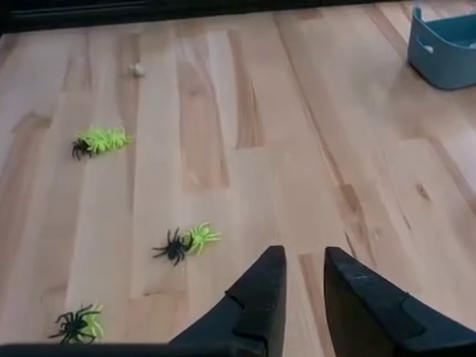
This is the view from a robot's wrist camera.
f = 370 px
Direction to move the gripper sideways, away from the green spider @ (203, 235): right.
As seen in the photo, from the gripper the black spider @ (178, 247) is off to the left.
